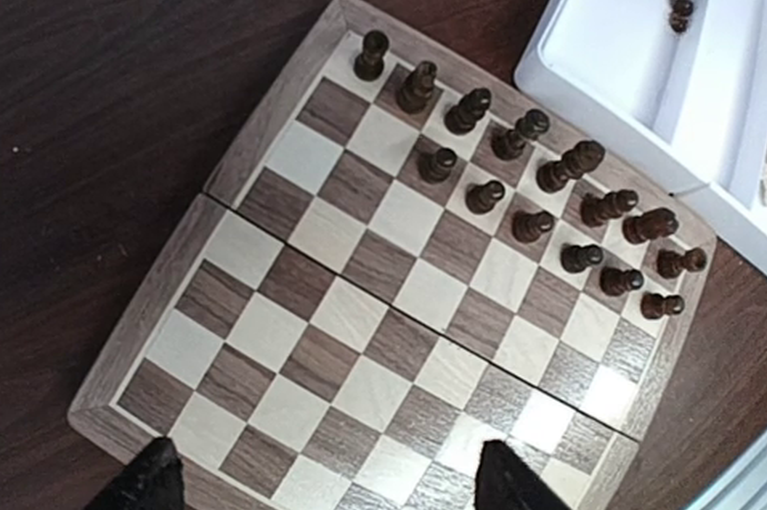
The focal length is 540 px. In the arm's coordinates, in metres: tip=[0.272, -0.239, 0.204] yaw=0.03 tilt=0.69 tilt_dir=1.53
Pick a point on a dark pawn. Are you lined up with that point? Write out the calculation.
Dark pawn: pixel (368, 64)
Going straight down, the gripper lands at: (309, 385)
Error right in the image ≈ 0.029 m
Error up in the image ≈ 0.164 m
Image right, in the arm's axes = (cos(yaw), sin(yaw)) = (cos(0.03), sin(0.03)) = (1.000, 0.030)
Image up, in the arm's axes = (-sin(yaw), cos(yaw)) = (-0.030, 1.000)
Move = error right × image right + error up × image up = 0.029 × (1.000, 0.030) + 0.164 × (-0.030, 1.000) = (0.024, 0.165) m
Goal = tip + move = (0.272, -0.239) + (0.024, 0.165) = (0.296, -0.074) m
Length of the move = √(0.024² + 0.165²) = 0.167 m
Lined up (within 0.02 m)? 0.167 ≥ 0.02, so no
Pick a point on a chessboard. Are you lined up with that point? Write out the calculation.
Chessboard: pixel (332, 332)
Going straight down, the gripper lands at: (309, 385)
Error right in the image ≈ 0.011 m
Error up in the image ≈ 0.027 m
Image right, in the arm's axes = (cos(yaw), sin(yaw)) = (cos(0.03), sin(0.03)) = (1.000, 0.030)
Image up, in the arm's axes = (-sin(yaw), cos(yaw)) = (-0.030, 1.000)
Move = error right × image right + error up × image up = 0.011 × (1.000, 0.030) + 0.027 × (-0.030, 1.000) = (0.010, 0.027) m
Goal = tip + move = (0.272, -0.239) + (0.010, 0.027) = (0.282, -0.212) m
Length of the move = √(0.010² + 0.027²) = 0.029 m
Lined up (within 0.02 m)? 0.029 ≥ 0.02, so no
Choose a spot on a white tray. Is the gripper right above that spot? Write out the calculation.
White tray: pixel (679, 101)
Going straight down, the gripper lands at: (309, 385)
Error right in the image ≈ 0.254 m
Error up in the image ≈ 0.169 m
Image right, in the arm's axes = (cos(yaw), sin(yaw)) = (cos(0.03), sin(0.03)) = (1.000, 0.030)
Image up, in the arm's axes = (-sin(yaw), cos(yaw)) = (-0.030, 1.000)
Move = error right × image right + error up × image up = 0.254 × (1.000, 0.030) + 0.169 × (-0.030, 1.000) = (0.249, 0.177) m
Goal = tip + move = (0.272, -0.239) + (0.249, 0.177) = (0.521, -0.062) m
Length of the move = √(0.249² + 0.177²) = 0.305 m
Lined up (within 0.02 m)? 0.305 ≥ 0.02, so no
